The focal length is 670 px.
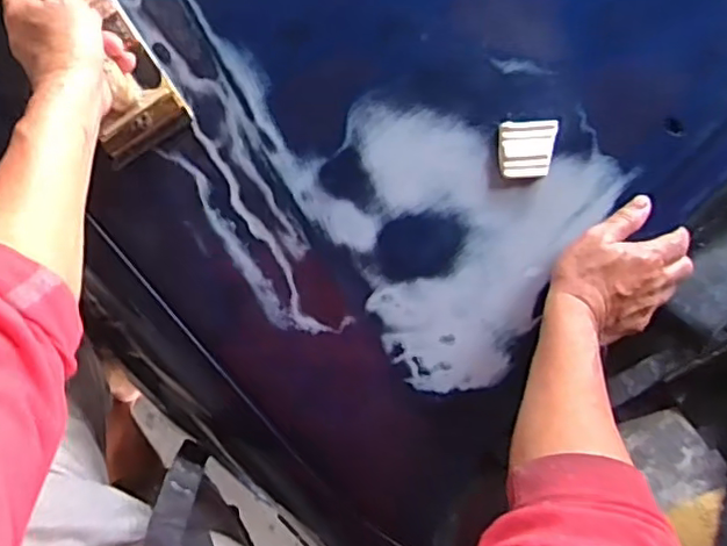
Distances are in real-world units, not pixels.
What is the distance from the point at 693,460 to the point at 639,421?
57 millimetres

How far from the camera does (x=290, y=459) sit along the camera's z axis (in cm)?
71.6

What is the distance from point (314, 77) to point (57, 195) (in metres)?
0.27

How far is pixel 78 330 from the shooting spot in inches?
16.46

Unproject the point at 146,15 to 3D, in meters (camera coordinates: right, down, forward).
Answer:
(-0.200, -0.238, 0.591)

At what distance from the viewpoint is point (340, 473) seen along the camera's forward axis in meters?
0.72

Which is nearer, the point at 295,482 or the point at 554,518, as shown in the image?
the point at 554,518

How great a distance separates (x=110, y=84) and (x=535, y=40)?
386 mm

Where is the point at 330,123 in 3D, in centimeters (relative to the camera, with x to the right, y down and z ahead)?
(-3.2, -13.9, 60.9)

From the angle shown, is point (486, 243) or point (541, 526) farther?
point (486, 243)

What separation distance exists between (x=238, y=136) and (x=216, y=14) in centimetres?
11.2

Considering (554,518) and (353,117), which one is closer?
(554,518)

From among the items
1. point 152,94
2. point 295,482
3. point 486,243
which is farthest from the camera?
point 295,482

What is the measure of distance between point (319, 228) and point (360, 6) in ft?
0.68

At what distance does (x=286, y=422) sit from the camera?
720 millimetres

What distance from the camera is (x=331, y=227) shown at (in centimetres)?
62.4

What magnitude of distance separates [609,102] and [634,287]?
17.6 centimetres

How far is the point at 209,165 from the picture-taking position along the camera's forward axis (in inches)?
24.13

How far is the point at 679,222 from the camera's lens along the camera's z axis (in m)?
0.67

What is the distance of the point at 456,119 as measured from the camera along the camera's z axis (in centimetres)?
62.0

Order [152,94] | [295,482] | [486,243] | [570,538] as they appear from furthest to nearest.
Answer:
1. [295,482]
2. [486,243]
3. [152,94]
4. [570,538]

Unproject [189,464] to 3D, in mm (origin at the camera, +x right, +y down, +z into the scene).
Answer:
(-181, 194, 697)

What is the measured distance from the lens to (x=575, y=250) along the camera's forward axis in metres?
0.62
